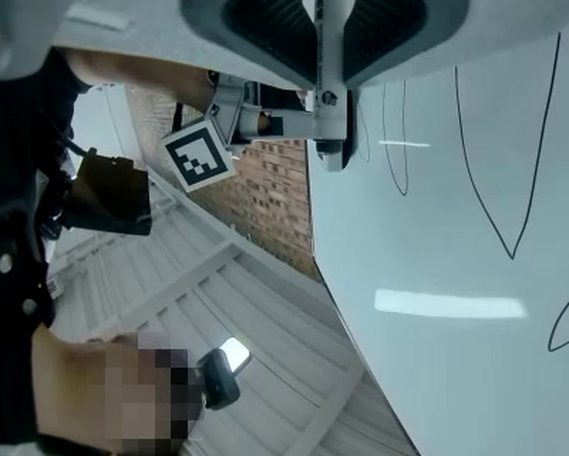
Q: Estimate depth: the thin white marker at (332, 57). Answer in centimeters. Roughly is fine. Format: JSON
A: {"value_cm": 8}
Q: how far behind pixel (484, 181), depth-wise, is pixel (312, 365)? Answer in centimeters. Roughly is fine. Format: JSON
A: {"value_cm": 142}
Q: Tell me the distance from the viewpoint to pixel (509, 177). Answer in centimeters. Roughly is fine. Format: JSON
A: {"value_cm": 7}
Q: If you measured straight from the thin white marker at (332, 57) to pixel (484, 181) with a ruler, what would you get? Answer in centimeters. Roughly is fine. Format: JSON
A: {"value_cm": 11}
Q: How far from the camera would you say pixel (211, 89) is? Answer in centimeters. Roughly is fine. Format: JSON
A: {"value_cm": 20}
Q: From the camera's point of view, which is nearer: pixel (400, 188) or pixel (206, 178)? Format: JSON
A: {"value": "pixel (400, 188)"}
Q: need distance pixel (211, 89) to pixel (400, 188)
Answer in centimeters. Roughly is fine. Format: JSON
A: {"value_cm": 22}
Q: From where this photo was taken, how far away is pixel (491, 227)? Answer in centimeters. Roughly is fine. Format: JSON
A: {"value_cm": 10}
